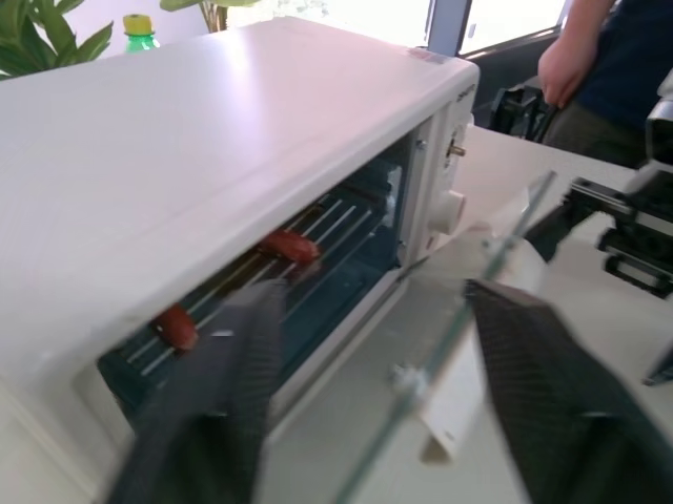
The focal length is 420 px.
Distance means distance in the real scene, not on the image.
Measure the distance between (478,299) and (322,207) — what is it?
0.233m

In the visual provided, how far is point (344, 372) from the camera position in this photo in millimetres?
317

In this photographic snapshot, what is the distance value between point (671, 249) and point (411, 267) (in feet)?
0.637

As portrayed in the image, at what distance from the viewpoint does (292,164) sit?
0.586ft

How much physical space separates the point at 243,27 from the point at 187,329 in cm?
24.8

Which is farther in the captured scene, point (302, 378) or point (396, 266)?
point (396, 266)

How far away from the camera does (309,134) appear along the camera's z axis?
0.653 ft

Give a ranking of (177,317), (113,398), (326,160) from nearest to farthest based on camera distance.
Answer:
(113,398)
(326,160)
(177,317)

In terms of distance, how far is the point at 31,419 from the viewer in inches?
4.65

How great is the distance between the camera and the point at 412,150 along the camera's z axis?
29.5cm

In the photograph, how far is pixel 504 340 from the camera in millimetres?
82

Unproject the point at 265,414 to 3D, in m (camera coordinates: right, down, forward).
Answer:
(-0.014, 0.031, 0.079)

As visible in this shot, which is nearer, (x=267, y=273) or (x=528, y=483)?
(x=528, y=483)

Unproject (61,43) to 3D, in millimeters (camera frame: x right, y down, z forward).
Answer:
(-289, -221, 427)

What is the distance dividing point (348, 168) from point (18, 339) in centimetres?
13.6

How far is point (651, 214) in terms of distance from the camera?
0.690 feet

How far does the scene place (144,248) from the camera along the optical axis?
0.137m

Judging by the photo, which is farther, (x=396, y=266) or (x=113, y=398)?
(x=396, y=266)

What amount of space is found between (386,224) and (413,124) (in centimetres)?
11.5

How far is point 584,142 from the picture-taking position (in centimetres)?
83.3

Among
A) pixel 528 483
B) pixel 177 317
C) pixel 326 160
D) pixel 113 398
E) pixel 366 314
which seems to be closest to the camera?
pixel 528 483

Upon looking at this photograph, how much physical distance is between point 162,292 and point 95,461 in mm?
69

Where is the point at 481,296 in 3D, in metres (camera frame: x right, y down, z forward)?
(0.035, 0.010, 0.099)
